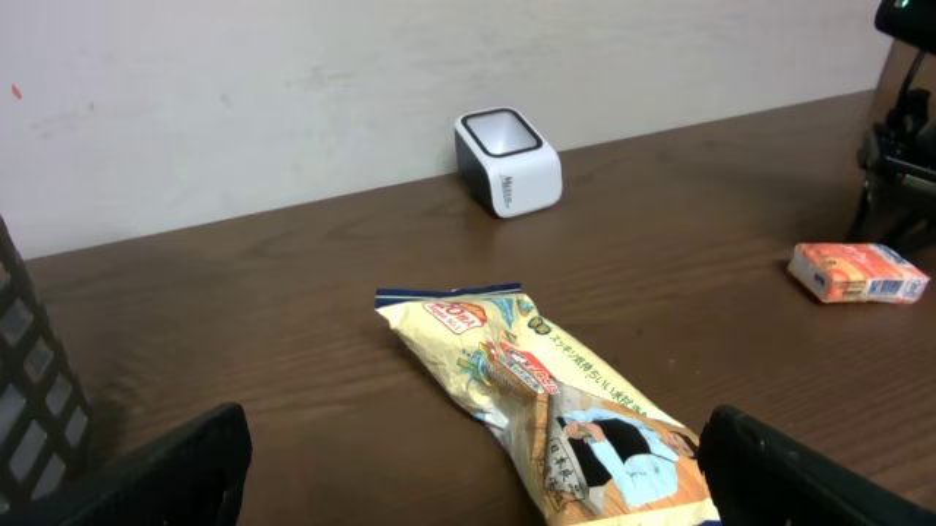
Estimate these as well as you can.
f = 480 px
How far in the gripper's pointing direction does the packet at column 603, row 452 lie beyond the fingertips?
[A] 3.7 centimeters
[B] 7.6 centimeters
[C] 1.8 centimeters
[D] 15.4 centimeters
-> [B]
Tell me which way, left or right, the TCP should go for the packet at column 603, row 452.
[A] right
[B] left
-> [A]
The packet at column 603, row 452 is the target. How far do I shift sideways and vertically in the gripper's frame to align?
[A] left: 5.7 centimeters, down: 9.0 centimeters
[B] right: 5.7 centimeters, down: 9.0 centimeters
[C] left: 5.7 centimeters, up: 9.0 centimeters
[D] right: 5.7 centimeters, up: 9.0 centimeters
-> [B]
